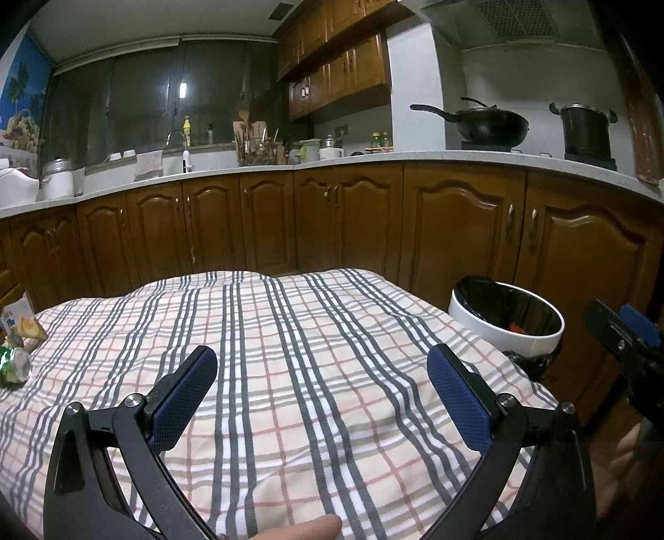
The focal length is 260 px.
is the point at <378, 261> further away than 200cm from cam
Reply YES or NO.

NO.

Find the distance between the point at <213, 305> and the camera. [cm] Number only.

41

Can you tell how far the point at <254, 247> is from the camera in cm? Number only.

160

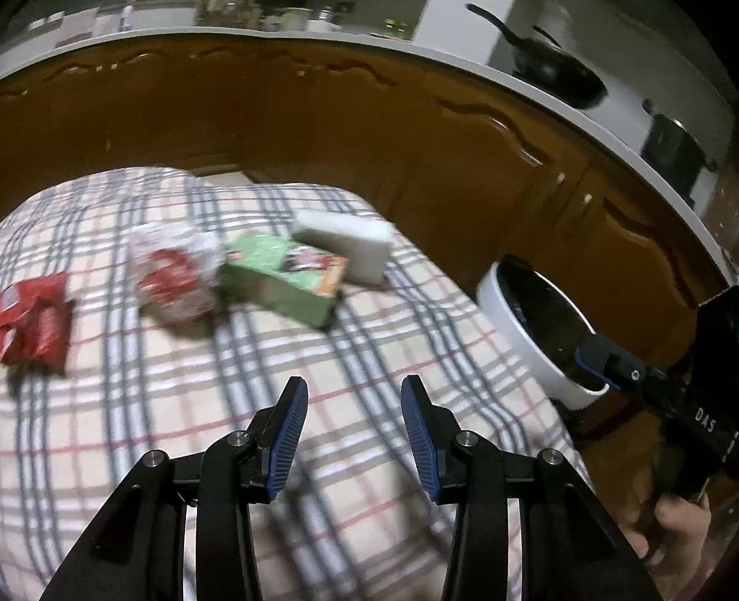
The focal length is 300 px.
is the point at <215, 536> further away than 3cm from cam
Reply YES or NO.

YES.

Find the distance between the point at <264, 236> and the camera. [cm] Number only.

22

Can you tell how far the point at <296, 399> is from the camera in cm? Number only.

10

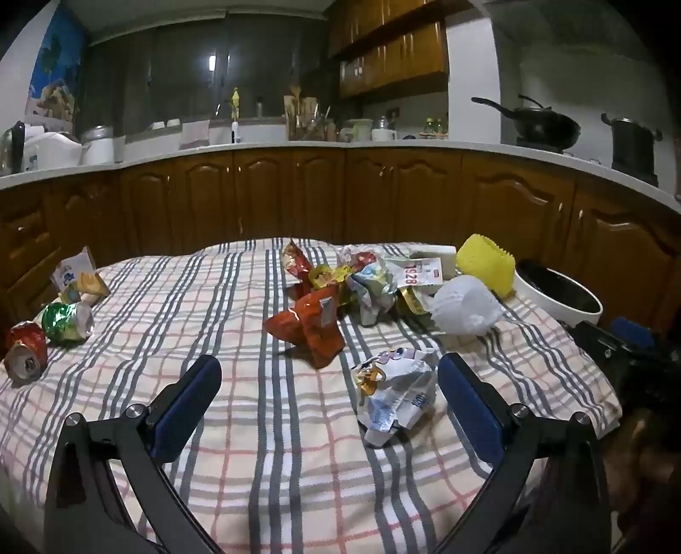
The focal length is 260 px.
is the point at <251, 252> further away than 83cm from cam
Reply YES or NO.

NO.

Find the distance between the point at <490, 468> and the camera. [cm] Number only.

13

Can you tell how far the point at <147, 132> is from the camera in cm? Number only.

140

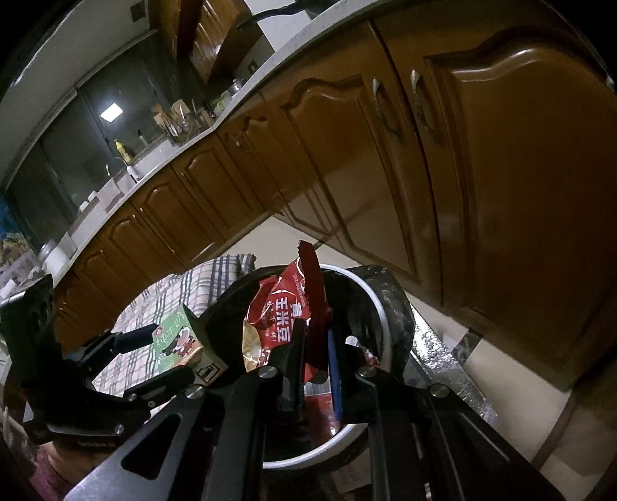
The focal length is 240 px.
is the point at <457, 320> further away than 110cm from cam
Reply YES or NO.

NO.

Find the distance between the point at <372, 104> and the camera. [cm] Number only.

32

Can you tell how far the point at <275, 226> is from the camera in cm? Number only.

154

